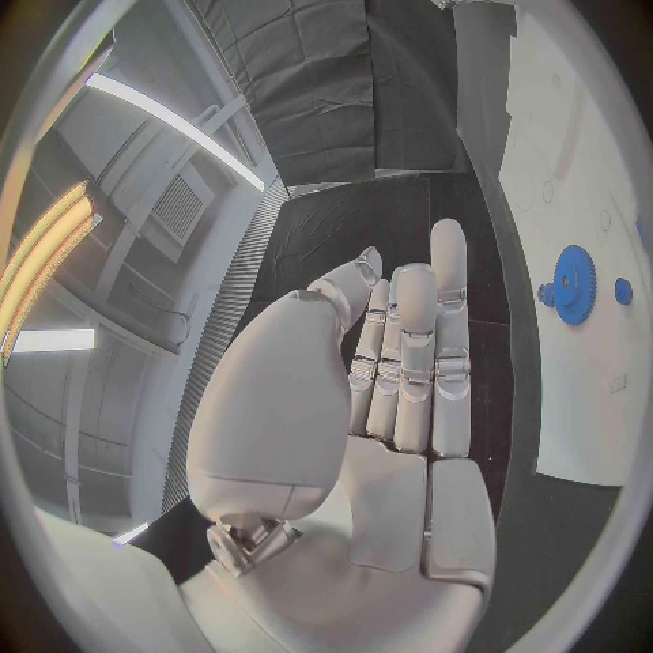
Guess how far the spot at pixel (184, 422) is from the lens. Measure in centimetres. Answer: 114 cm
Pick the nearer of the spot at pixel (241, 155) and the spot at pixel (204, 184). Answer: the spot at pixel (204, 184)
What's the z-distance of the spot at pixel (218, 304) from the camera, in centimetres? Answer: 140 cm
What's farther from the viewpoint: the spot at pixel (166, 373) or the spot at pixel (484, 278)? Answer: the spot at pixel (166, 373)
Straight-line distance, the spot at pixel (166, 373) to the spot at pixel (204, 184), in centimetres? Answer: 149 cm
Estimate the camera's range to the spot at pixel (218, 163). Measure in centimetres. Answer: 146 cm
